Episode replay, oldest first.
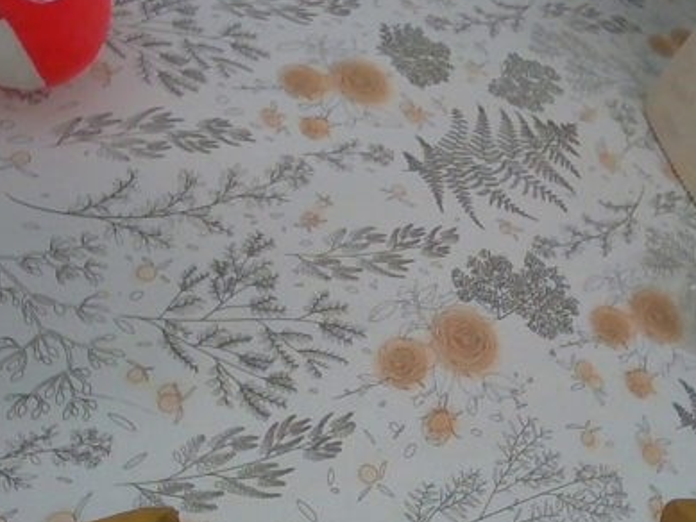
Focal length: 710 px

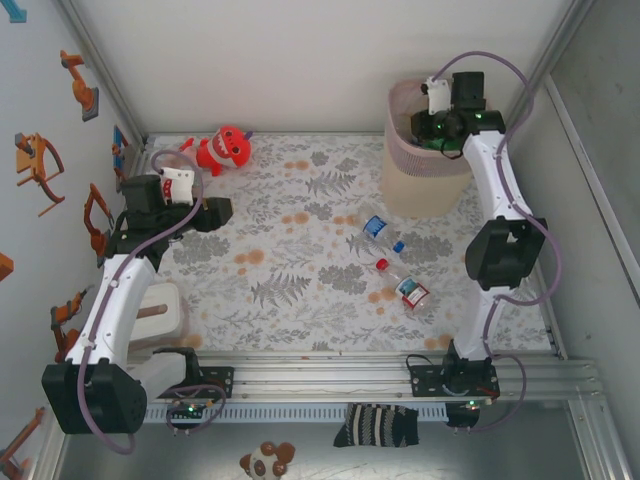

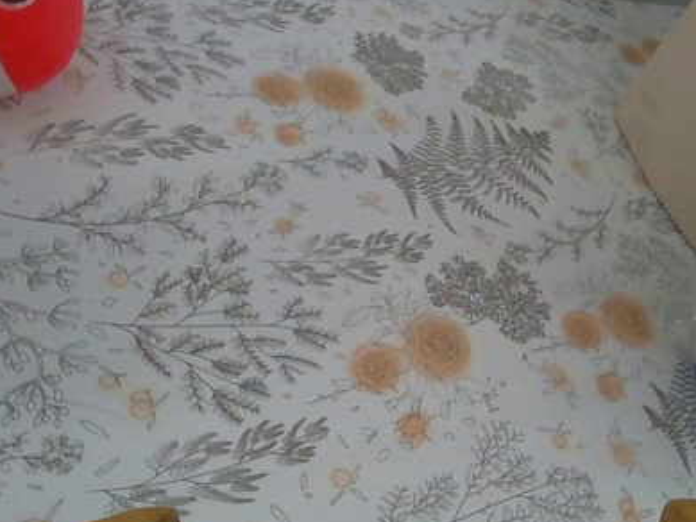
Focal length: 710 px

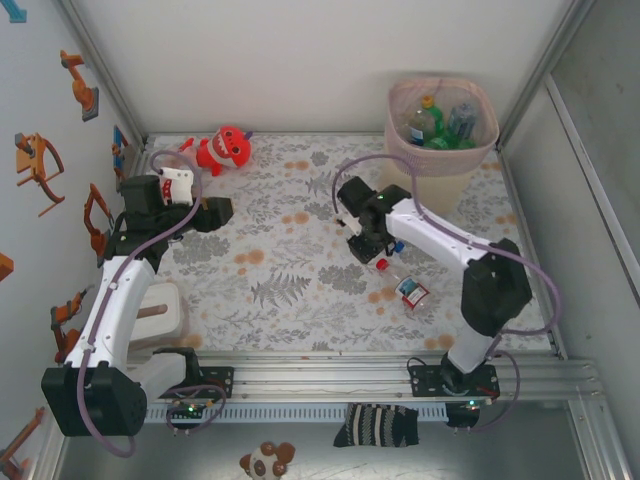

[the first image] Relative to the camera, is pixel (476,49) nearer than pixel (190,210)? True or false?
false
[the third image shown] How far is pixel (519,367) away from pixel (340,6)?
301 mm
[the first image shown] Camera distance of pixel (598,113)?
It's about 541 mm away.
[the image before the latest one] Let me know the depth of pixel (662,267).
The camera is 496 mm from pixel (662,267).
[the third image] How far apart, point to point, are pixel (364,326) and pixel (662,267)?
My estimate is 246 mm.
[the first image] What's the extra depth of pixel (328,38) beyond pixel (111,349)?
Something like 155 mm.
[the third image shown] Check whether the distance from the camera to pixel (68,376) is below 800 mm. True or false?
true
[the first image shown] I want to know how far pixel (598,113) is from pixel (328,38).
Roughly 219 mm in a straight line.
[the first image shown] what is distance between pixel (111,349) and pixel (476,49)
Somewhere around 353 mm.
